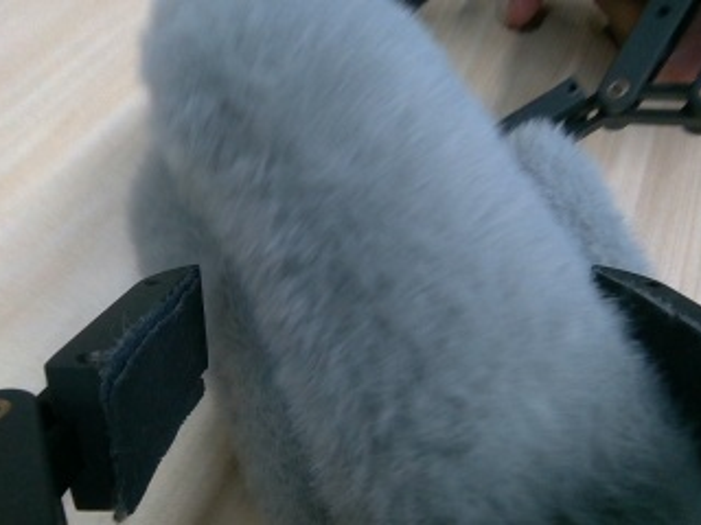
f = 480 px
[request] What's the range from the camera to pixel x=90, y=379? Measure in mm.
[reply] 60
[request] What's the range from the camera to pixel x=686, y=410? Measure in mm.
[reply] 72
[request] What's the range from the camera to pixel x=143, y=237? Measure in mm.
[reply] 138
